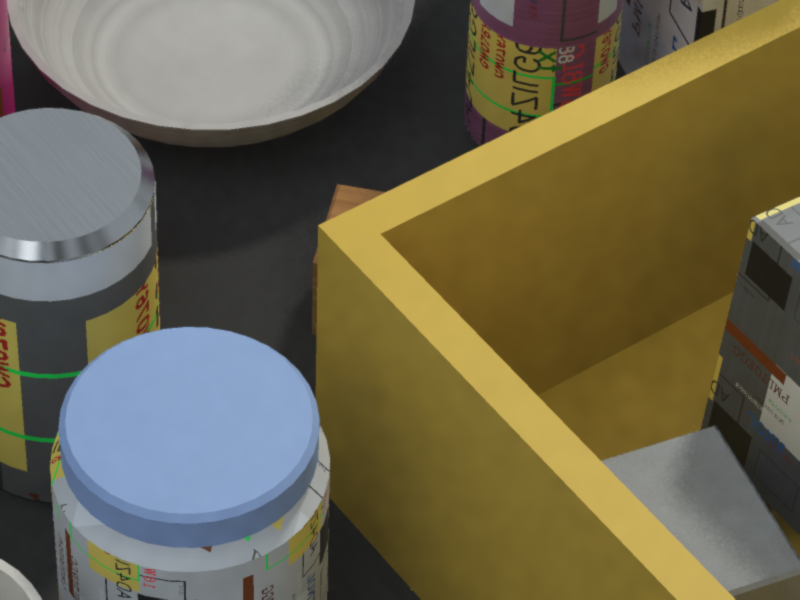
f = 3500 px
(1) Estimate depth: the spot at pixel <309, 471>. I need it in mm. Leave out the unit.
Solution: 1020
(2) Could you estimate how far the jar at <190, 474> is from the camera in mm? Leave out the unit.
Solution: 1009
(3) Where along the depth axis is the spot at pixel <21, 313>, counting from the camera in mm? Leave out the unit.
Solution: 1068
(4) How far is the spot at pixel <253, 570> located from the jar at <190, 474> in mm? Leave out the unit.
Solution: 35
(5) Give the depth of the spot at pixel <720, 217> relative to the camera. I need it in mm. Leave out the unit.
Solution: 1171
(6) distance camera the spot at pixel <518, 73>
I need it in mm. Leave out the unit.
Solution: 1213
